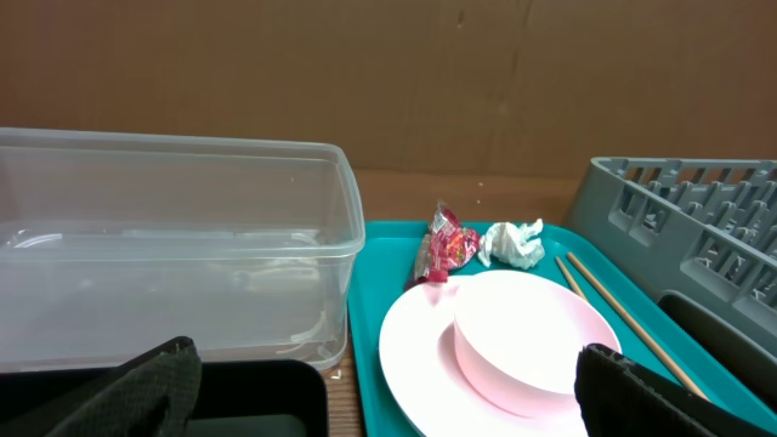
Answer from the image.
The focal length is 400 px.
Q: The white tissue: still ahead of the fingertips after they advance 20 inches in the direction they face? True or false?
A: False
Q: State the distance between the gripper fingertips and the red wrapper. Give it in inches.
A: ~13.3 inches
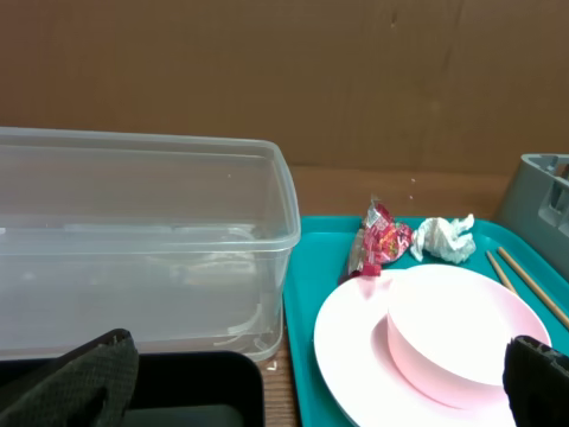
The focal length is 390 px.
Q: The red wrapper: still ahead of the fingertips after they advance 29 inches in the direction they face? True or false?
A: False
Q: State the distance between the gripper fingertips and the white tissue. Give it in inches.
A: ~13.4 inches
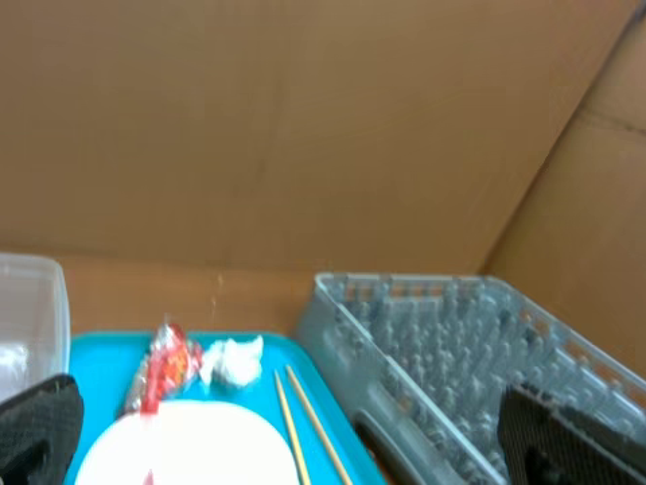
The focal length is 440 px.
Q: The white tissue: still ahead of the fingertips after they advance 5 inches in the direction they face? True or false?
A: True
